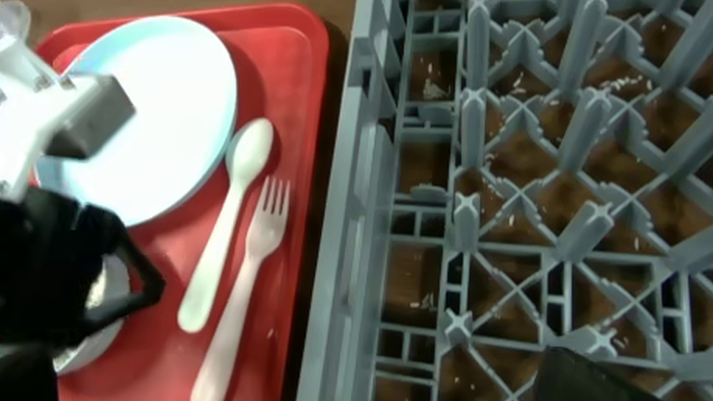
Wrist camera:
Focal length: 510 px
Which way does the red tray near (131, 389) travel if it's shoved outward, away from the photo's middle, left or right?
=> Left
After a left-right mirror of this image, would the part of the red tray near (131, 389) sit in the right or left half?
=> Right
